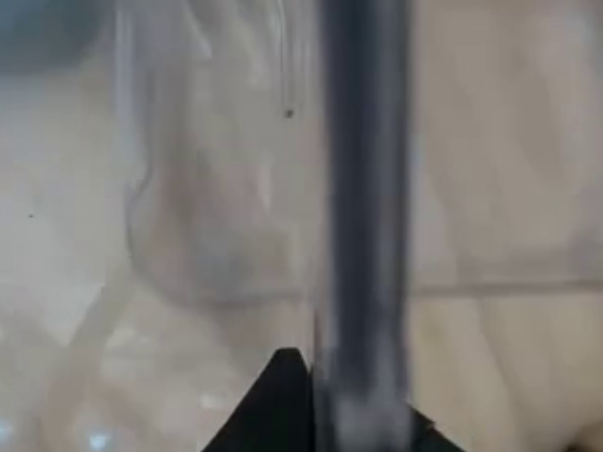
depth from camera for the spot at column 165, row 304
0.348 metres.
depth from camera for the spot at column 289, row 136
0.351 metres.
depth from camera for the spot at column 111, row 410
0.346 metres.
depth from camera for the spot at column 590, row 346
0.360 metres.
depth from camera for the spot at column 81, row 197
0.348 metres.
depth from camera for the spot at column 415, row 393
0.353 metres.
